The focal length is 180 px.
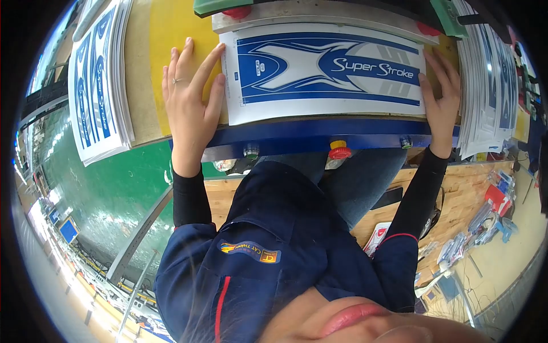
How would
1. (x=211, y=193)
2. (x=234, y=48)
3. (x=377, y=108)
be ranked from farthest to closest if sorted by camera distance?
(x=211, y=193)
(x=377, y=108)
(x=234, y=48)

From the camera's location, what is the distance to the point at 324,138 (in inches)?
12.04

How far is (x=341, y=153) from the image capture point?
0.293m

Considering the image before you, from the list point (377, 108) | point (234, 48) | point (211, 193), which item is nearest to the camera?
point (234, 48)

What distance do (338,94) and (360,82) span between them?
0.038m

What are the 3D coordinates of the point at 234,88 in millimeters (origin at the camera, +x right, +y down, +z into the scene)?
(-66, -112, 204)

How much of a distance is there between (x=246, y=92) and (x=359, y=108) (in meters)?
0.154

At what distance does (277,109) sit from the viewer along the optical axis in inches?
8.54

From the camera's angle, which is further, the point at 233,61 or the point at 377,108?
the point at 377,108

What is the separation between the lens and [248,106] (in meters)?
0.216

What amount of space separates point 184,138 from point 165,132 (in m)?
0.071

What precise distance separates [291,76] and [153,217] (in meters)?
0.565

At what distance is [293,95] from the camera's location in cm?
20.9

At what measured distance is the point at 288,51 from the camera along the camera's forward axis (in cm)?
18.1

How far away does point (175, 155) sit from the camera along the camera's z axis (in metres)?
0.218

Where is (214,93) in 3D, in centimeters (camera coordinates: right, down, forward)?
(-8.7, -10.1, 19.1)

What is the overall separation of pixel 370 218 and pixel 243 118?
27.16 inches

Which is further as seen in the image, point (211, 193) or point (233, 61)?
point (211, 193)

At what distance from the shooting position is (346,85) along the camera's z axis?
0.656 ft

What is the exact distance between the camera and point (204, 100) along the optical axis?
195mm

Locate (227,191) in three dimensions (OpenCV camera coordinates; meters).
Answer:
(-0.207, 0.064, 0.610)

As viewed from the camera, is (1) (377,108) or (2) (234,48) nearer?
(2) (234,48)

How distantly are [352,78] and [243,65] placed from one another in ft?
0.467
